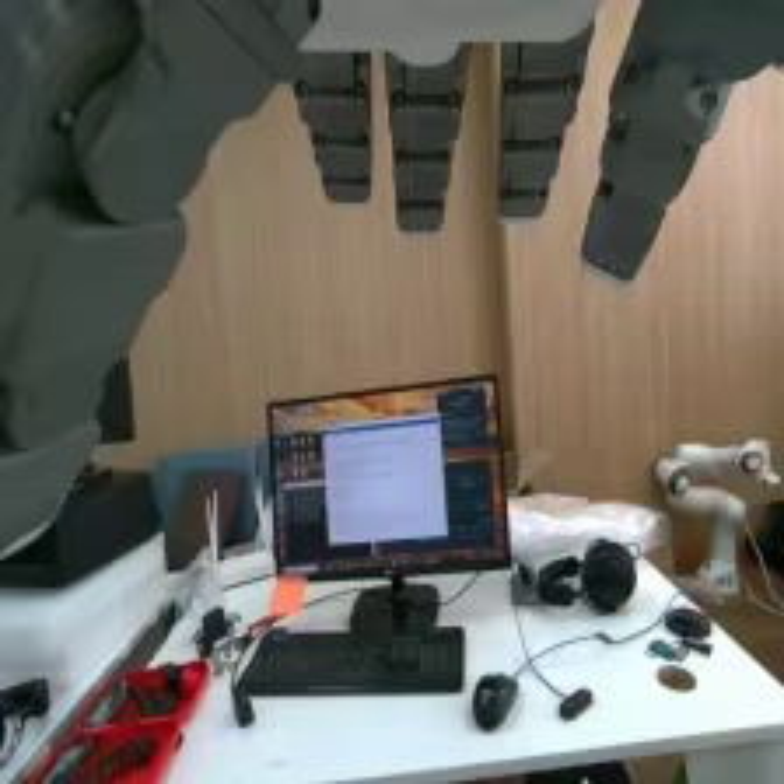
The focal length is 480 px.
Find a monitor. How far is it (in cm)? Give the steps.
Pixel: (379, 484)
Edge pixels: (274, 490), (501, 474)
Apparent span = √((501 - 274)² + (490 - 474)²) = 228 px
Real span ≈ 51.5 cm
Distance = focal length × real span / apparent span = 480 × 51.5 / 228 = 108.4 cm
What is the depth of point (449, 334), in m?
2.697
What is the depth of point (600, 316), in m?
2.454
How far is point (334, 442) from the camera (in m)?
1.094
